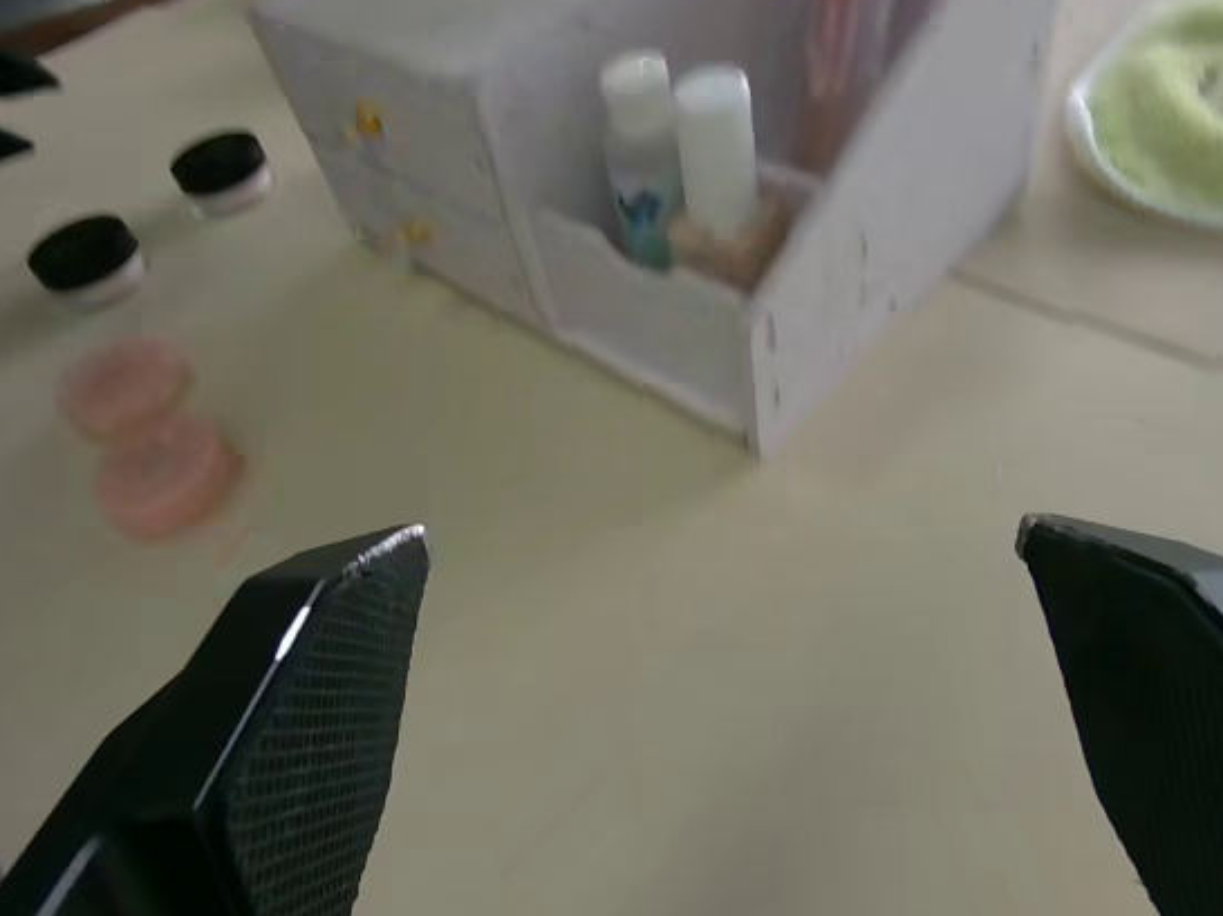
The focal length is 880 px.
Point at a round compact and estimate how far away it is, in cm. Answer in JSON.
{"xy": [222, 171], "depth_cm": 49.8}
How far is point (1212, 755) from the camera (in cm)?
6.7
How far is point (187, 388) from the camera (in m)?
0.404
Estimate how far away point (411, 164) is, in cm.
36.0
